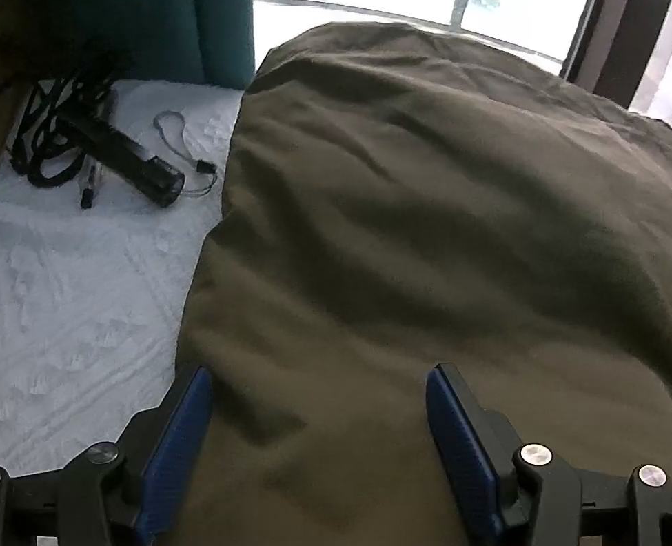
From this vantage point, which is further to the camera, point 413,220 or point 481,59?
point 481,59

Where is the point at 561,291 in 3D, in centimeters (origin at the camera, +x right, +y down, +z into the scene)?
(7.8, 0.7, 13.3)

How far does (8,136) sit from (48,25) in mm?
94

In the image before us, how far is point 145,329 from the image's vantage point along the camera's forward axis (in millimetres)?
146

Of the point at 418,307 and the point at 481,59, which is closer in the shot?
the point at 418,307

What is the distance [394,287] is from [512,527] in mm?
83

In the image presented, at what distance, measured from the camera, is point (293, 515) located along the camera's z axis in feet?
0.295

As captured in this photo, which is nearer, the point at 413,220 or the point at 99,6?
the point at 413,220

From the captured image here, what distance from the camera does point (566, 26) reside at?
4.797ft

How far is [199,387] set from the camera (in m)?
0.100

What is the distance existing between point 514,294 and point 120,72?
29.1 centimetres

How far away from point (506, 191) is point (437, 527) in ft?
0.368

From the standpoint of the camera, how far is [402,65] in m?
0.197

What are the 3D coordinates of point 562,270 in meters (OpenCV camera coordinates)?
(0.079, 0.000, 0.133)

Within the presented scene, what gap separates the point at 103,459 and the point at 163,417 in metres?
0.019

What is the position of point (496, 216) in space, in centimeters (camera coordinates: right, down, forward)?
(5.6, -1.9, 14.0)

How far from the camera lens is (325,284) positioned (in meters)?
0.133

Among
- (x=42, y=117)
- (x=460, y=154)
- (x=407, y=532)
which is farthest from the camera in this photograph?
(x=42, y=117)

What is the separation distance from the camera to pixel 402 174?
0.148m

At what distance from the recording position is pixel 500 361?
0.409ft

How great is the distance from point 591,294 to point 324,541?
0.380ft

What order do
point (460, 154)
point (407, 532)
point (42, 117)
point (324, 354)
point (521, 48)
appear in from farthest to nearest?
point (521, 48)
point (42, 117)
point (460, 154)
point (324, 354)
point (407, 532)

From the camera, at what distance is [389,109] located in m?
0.166
